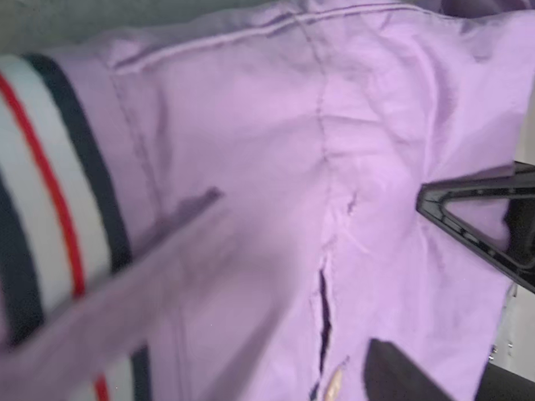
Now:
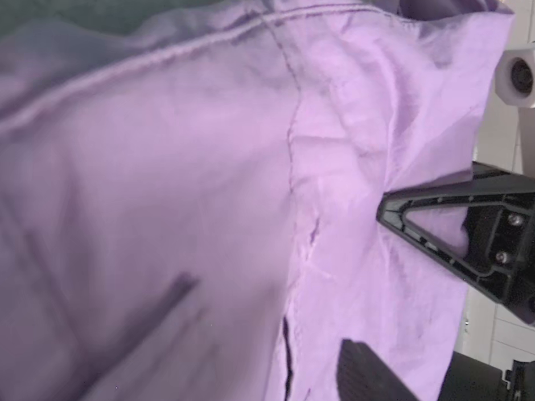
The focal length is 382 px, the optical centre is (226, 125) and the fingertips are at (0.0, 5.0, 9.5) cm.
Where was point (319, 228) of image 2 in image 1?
[356, 201]
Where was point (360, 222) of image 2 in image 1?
[399, 207]
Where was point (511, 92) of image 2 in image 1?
out of view
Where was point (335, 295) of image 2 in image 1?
[373, 271]
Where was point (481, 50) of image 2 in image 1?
[523, 47]
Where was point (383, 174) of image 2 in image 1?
[422, 163]
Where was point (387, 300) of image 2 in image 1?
[424, 287]
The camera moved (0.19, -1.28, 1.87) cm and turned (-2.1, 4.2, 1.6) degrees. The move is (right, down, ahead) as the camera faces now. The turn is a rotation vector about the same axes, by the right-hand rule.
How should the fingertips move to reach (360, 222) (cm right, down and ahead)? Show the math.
Match in image 1: (399, 207)
Lens distortion: small
With the camera's turn undone = (399, 207) rotated by (2.1, -4.2, -1.6) degrees = (367, 186)
Disparity in y = 186 - 222 = -36 px
Pixels from centre = 186 - 125 = 61 px
Depth = (focal length * move down - pixels from centre * move ahead) / disparity = (382 * (-1.28) - 61 * 1.87) / (-36) = (-488.96 - 114.07) / (-36) = -603.03 / (-36) = 16.8 cm
Right of the camera ~ 5.9 cm
Down from the camera ~ 4.0 cm
Offset = (right, down, depth) - fingertips = (5.9, 4.0, 16.8) - (0.0, 5.0, 9.5) = (5.9, -1.0, 7.3) cm
Would the fingertips close on that exact spot? no
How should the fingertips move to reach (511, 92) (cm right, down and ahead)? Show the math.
Match in image 1: out of view, so can't triangulate
Depth ~ 22.2 cm
Right of the camera = (x - centre x) * depth / focal length = (511 - 226) * 22.2 / 382 = 16.6 cm
Down from the camera = (y - centre y) * depth / focal length = (92 - 125) * 22.2 / 382 = -1.9 cm
Offset = (right, down, depth) - fingertips = (16.6, -1.9, 22.2) - (0.0, 5.0, 9.5) = (16.6, -6.9, 12.7) cm
Would the fingertips close on that exact spot? no
